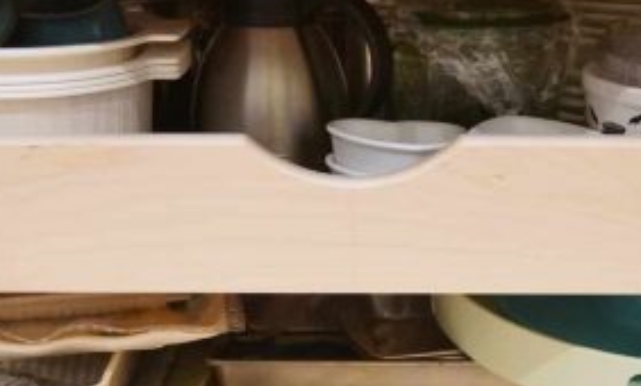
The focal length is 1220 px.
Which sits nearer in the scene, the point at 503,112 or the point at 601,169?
the point at 601,169

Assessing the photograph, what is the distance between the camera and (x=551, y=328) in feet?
2.69

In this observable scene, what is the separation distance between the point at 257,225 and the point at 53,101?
5.7 inches

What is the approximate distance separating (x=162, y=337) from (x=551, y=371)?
9.7 inches

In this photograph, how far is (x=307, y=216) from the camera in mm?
687

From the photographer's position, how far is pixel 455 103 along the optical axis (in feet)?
2.97

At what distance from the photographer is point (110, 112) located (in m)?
0.75

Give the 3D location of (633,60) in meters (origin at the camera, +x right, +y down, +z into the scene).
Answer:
(0.20, -0.09, 0.78)

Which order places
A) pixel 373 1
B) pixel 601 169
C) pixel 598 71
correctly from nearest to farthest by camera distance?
pixel 601 169 → pixel 598 71 → pixel 373 1

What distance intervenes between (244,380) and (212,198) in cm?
19

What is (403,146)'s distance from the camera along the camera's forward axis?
0.73 m

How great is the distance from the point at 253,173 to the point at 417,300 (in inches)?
11.4

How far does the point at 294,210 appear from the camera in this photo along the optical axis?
686 mm

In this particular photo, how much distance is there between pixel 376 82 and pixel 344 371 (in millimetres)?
215

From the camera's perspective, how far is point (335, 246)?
2.26ft

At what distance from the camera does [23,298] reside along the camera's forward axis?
0.80 m

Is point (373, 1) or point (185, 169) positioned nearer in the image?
point (185, 169)

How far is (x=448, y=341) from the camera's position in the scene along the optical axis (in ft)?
2.82

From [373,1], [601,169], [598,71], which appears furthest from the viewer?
[373,1]

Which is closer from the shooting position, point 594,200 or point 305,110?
point 594,200

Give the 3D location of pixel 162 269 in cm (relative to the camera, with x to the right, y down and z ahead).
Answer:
(-9, 4, 70)

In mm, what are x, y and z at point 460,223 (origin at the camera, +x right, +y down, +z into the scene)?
(79, 17, 684)

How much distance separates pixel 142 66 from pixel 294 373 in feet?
0.75
